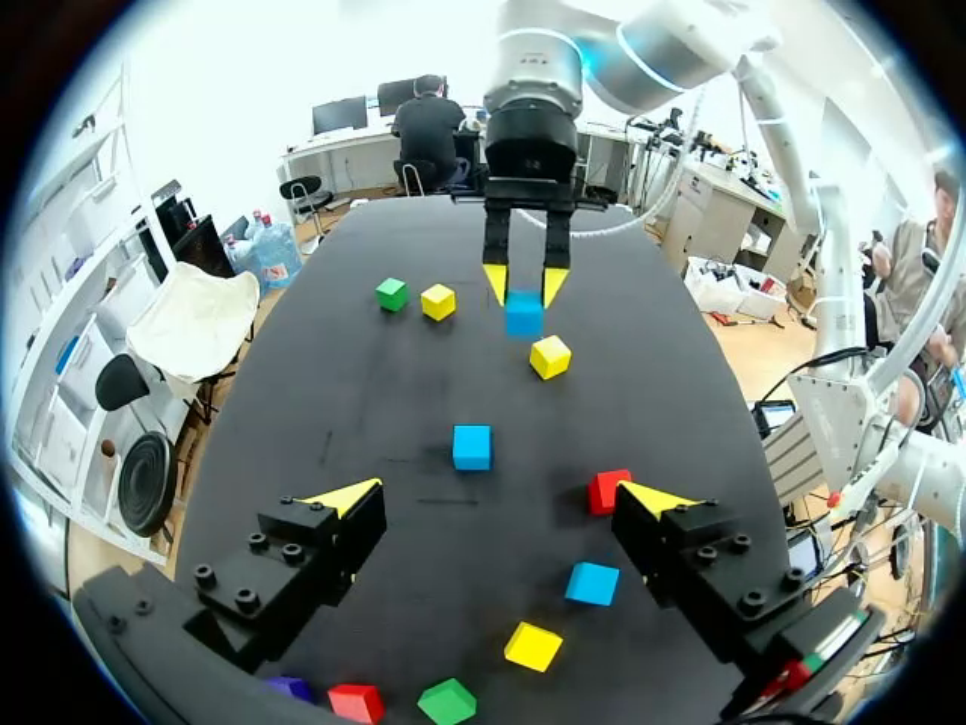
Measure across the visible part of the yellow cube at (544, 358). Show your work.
True size ≈ 4.3 cm
Edges: (531, 365), (568, 347)
Apparent size = √((568 - 531)² + (365 - 347)²) = 41 px
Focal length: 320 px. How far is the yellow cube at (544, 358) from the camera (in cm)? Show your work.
Distance = focal length × true size / apparent size = 320 × 4.3 / 41 = 33.6 cm
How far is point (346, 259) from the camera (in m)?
0.491
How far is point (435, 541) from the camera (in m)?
0.232
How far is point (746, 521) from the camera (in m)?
0.229
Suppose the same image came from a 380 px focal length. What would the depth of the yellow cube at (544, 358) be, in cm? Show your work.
Distance = focal length × true size / apparent size = 380 × 4.3 / 41 = 39.9 cm
